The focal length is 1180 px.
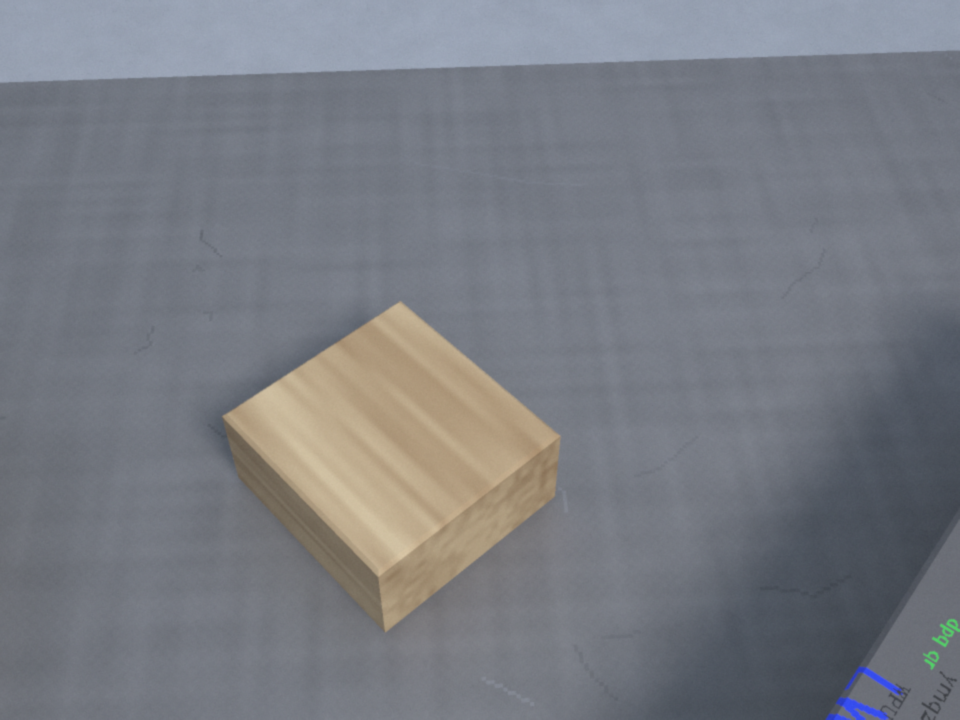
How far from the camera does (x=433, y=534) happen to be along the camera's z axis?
0.187 metres

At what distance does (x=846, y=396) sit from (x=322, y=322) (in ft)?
0.347

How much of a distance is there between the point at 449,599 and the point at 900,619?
0.251 feet

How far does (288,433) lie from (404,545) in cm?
3.0

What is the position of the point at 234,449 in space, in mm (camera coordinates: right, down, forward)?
(-43, 16, 208)

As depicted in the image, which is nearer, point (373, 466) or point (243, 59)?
point (373, 466)

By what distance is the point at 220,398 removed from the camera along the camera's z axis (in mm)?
229

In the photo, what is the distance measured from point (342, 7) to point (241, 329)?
140.5 centimetres

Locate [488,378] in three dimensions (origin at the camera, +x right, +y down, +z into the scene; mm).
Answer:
(1, 3, 207)

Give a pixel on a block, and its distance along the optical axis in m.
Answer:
(393, 461), 0.195 m

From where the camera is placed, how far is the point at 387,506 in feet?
0.623

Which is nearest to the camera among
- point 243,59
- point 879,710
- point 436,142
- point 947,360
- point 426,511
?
point 879,710

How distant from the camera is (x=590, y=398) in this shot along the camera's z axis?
9.04 inches

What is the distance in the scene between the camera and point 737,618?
20.0 centimetres

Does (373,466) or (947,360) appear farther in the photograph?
(947,360)

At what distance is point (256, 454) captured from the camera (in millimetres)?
198

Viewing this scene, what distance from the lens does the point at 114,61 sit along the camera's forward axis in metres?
1.483

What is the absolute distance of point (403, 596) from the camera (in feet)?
0.634
